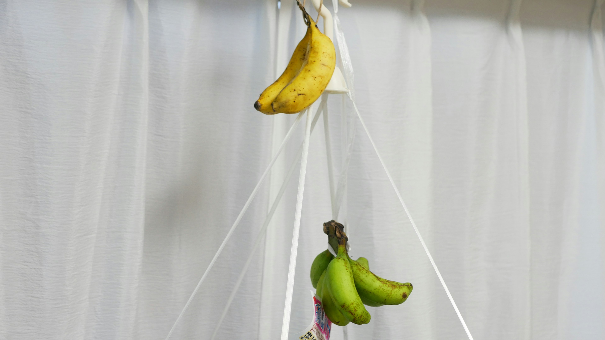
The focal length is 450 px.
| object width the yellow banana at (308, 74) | 39 mm |
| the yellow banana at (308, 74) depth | 584 mm |
